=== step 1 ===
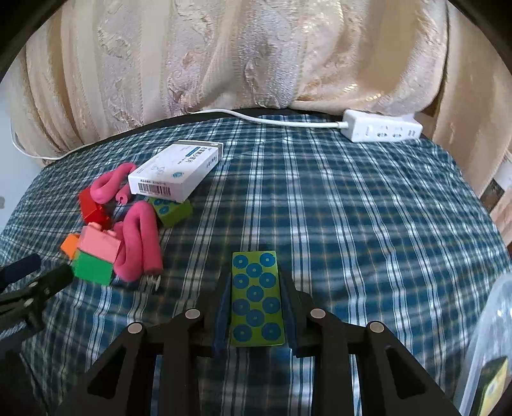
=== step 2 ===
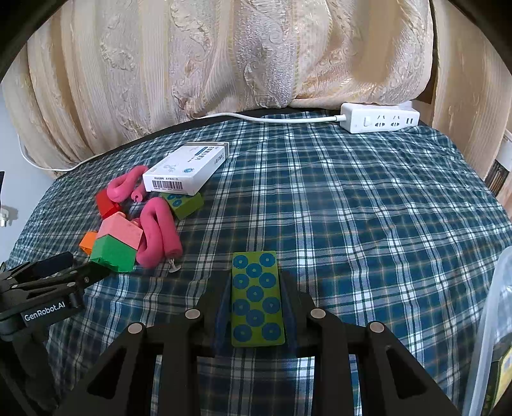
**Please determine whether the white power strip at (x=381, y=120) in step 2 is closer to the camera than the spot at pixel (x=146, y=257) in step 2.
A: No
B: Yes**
A

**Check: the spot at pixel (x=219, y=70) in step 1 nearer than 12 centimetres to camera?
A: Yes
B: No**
B

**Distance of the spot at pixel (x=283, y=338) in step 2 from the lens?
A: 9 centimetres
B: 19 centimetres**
A

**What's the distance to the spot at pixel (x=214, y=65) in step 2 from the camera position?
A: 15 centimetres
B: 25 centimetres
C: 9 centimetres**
B

